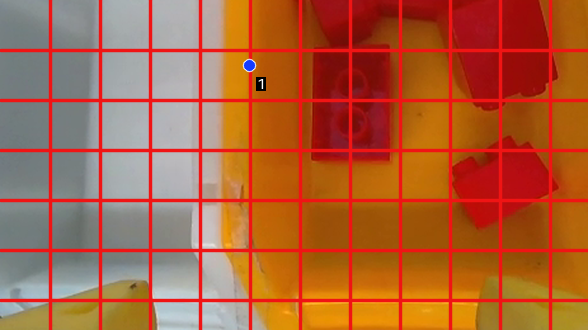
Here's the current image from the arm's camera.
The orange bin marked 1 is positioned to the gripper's left.
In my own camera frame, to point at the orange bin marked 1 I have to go up.
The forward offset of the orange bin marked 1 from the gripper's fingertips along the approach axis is 8.4 cm.
